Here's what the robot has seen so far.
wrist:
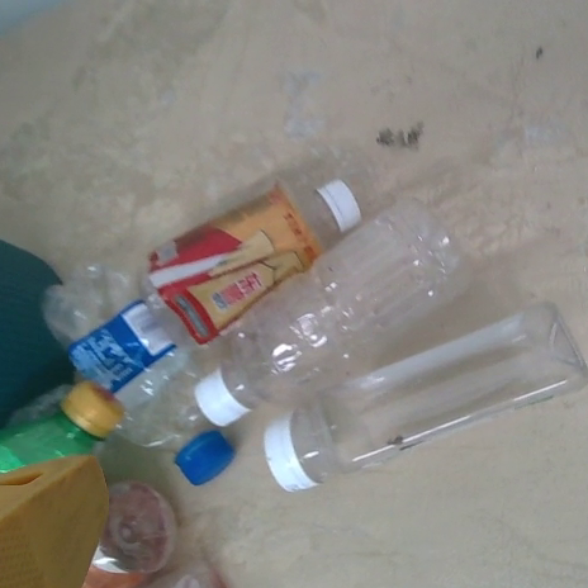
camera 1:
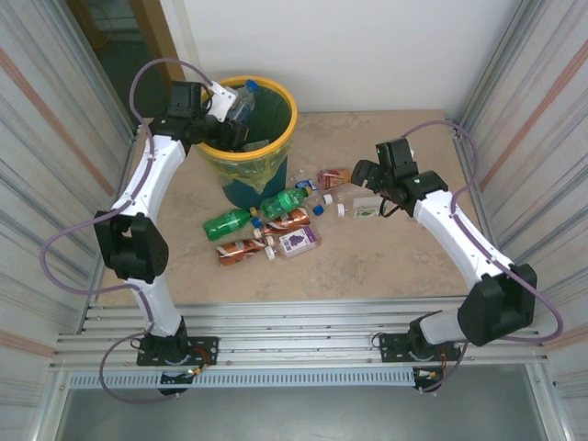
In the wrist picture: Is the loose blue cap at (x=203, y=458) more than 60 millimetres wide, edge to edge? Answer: no
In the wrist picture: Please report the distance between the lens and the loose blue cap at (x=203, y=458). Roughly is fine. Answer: That's 287 millimetres.
